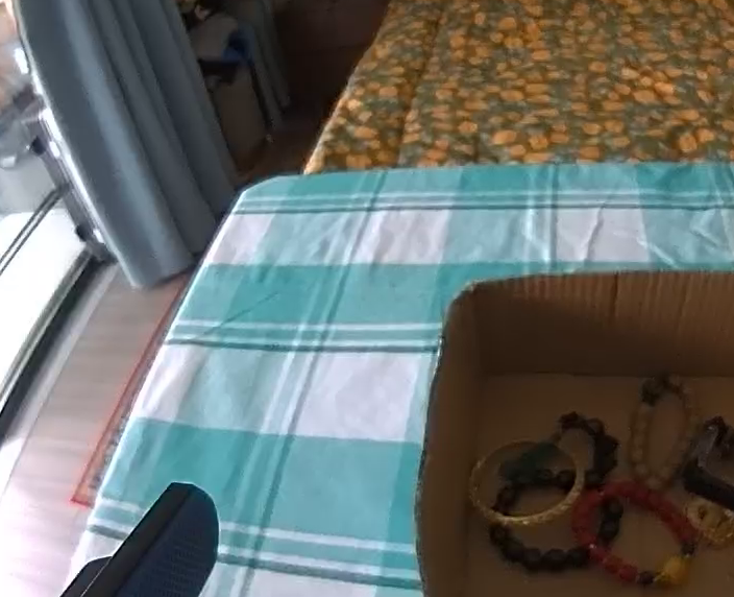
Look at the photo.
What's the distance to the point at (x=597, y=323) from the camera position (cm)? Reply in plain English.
The photo places the point at (x=597, y=323) at a depth of 37.4 cm.
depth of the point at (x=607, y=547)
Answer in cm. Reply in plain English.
The depth of the point at (x=607, y=547) is 31.9 cm.
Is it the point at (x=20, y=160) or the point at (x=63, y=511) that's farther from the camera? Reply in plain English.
From the camera's viewpoint, the farther of the point at (x=20, y=160) and the point at (x=63, y=511) is the point at (x=20, y=160).
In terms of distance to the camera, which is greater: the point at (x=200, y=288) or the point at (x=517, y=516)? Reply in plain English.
Of the pair the point at (x=200, y=288) and the point at (x=517, y=516), the one farther out is the point at (x=200, y=288).
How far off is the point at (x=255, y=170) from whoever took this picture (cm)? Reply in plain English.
The point at (x=255, y=170) appears at a camera distance of 217.6 cm.
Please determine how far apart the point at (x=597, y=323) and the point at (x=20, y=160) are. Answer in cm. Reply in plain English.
In the real scene, the point at (x=597, y=323) and the point at (x=20, y=160) are separated by 229.9 cm, point to point.
